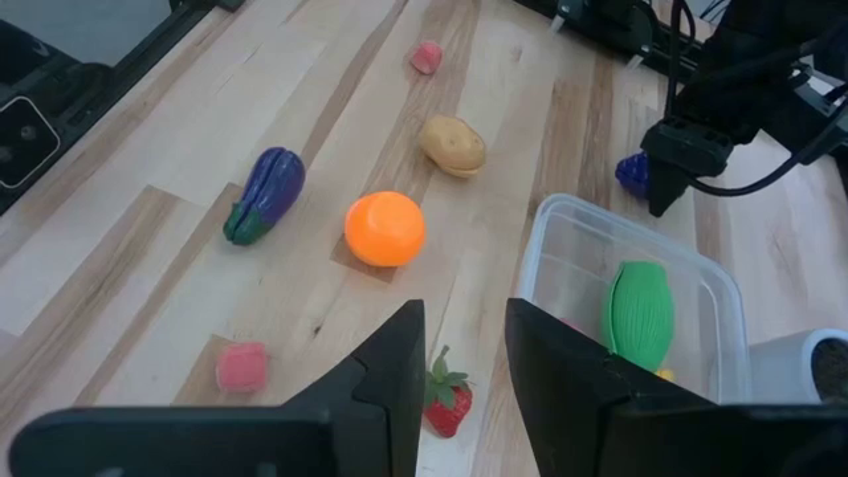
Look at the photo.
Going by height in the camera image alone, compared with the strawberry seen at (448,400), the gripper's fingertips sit higher.
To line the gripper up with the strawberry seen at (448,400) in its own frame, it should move 0.2 centimetres right and 12.0 centimetres down.
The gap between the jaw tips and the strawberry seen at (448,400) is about 16.0 centimetres.
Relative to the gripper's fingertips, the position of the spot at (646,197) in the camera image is higher.
